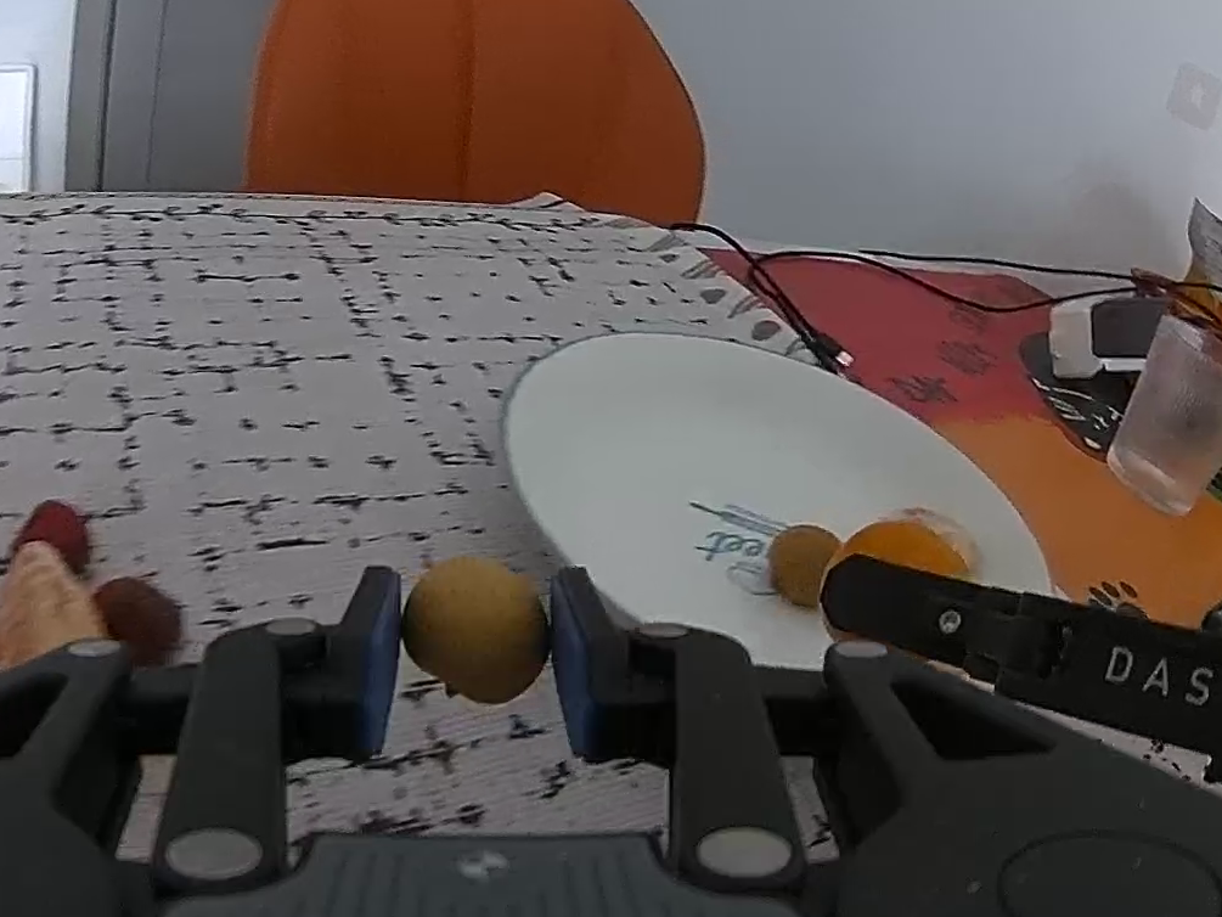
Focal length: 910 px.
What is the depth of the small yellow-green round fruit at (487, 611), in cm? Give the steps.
True size: about 2.0 cm
Edges: (445, 682), (511, 572)
Size in the image = sqrt((511 - 445)^2 + (682 - 572)^2) = 128 px
Depth = focal length * true size / size in the image = 910 * 2.0 / 128 = 14.2 cm
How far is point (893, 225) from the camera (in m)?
1.005
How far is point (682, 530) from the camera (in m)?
0.313
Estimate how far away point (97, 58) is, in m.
1.486
